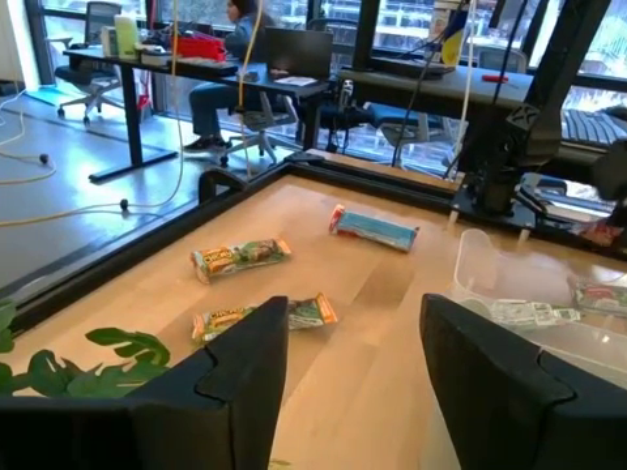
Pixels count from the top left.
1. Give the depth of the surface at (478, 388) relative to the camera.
7.5 centimeters.
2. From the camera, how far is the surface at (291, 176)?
78.3 centimeters.
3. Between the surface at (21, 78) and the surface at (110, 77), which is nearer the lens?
The surface at (110, 77).
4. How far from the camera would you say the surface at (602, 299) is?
49.6 centimeters.
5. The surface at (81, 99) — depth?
381.3 centimeters.
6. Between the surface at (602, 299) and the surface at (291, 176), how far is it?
50.8 centimeters.
